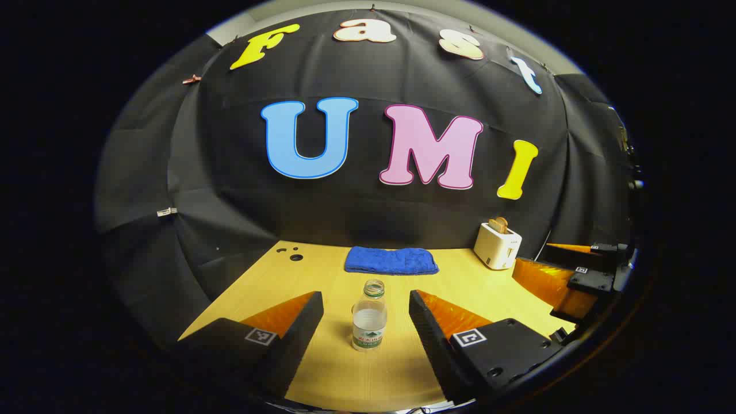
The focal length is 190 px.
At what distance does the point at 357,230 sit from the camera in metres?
0.69

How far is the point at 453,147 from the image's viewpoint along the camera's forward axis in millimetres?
565

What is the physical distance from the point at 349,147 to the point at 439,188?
0.36m

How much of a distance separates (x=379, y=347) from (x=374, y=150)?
62.8 centimetres

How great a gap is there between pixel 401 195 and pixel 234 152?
0.67 metres

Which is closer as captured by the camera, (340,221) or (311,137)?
(311,137)

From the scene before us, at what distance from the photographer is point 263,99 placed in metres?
0.49

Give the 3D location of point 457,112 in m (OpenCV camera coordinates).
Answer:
(0.324, -0.396, 0.524)

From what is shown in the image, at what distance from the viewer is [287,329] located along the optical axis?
0.08 meters

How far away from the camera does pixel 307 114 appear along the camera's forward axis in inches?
20.43

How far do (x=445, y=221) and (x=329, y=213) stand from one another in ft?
1.49

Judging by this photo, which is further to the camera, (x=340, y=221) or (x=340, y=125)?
(x=340, y=221)

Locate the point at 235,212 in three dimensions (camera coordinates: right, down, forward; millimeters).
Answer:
(-556, 18, 629)

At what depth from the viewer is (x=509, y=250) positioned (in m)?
0.55

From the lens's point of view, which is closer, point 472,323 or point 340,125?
point 472,323

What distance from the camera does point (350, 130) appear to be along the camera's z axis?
546 mm

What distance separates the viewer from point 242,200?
2.039 feet

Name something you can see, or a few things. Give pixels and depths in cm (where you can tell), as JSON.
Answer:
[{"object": "white toaster", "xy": [497, 245], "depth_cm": 57.2}, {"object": "small clear water bottle", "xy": [368, 319]}, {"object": "wooden table", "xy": [368, 374]}, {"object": "folded blue towel", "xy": [391, 260], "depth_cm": 64.4}]
